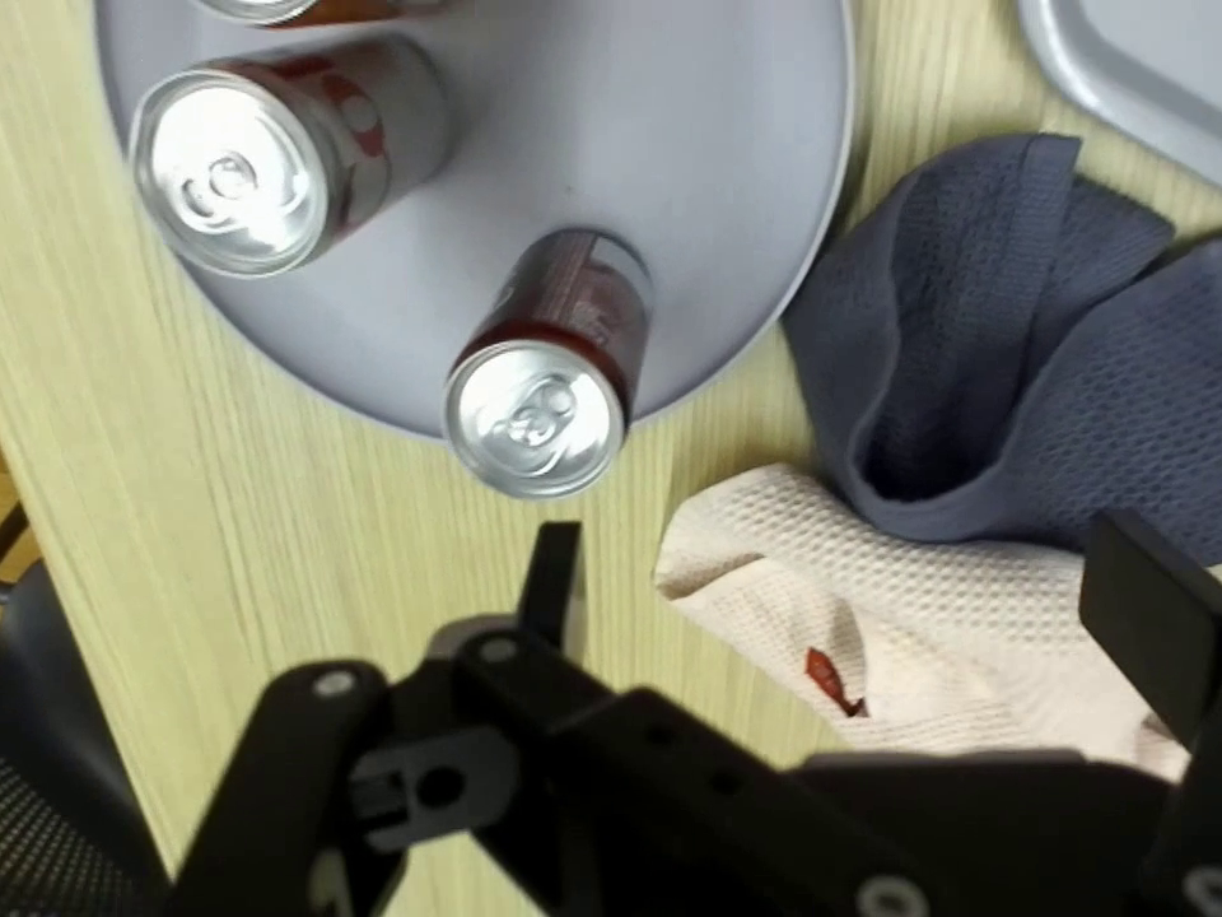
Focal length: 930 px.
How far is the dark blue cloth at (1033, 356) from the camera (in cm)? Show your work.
True size ≈ 14.9 cm
Edge pixels: (1019, 538), (1051, 135)
Apparent size = √((1051 − 1019)² + (538 − 135)²) = 404 px
Depth = focal length × true size ÷ apparent size = 930 × 14.9 ÷ 404 = 34.3 cm
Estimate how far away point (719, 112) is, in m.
0.326
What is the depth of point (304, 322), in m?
0.376
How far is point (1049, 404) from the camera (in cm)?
33.4
